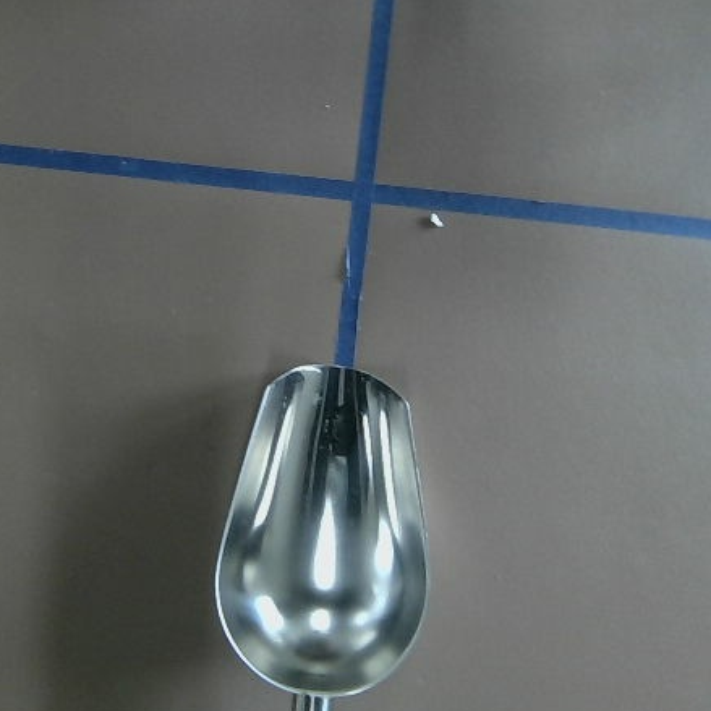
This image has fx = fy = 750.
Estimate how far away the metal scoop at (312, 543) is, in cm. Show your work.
Real size ≈ 9.6 cm
Edges: (222, 543), (425, 543)
Size in the image = 425 - 222 = 203 px
Distance from the camera = focal length × real size / size in the image = 750 × 9.6 / 203 = 35.5 cm
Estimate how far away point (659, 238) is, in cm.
37.7
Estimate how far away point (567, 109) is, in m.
0.38
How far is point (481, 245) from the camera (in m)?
0.38
